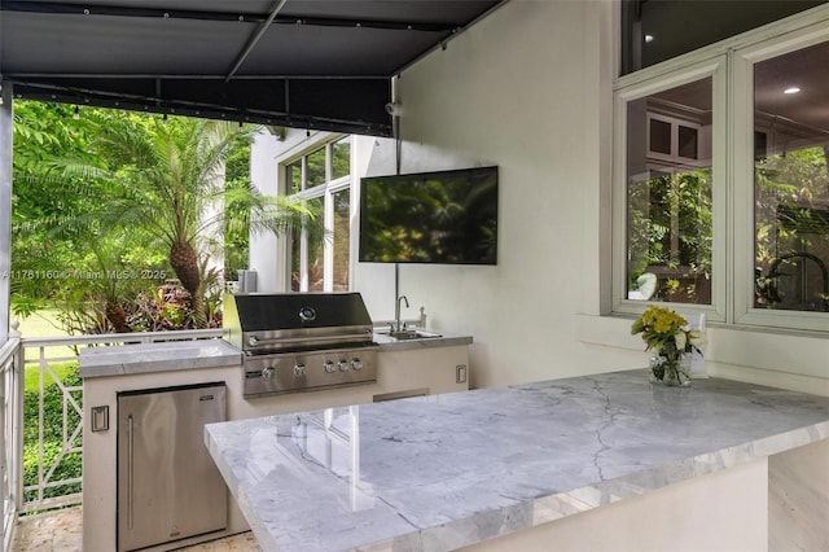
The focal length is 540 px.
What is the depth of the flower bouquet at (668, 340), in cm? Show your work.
Edges: (666, 307), (666, 384)
Physical span ≈ 27.3 cm
Apparent span = 384 − 307 = 77 px
Distance from the camera = focal length × physical span ÷ apparent span = 540 × 27.3 ÷ 77 = 191.5 cm
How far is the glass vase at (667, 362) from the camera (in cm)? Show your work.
Edges: (649, 369), (687, 369)
Physical span ≈ 13.2 cm
Apparent span = 687 − 649 = 38 px
Distance from the camera = focal length × physical span ÷ apparent span = 540 × 13.2 ÷ 38 = 187.6 cm
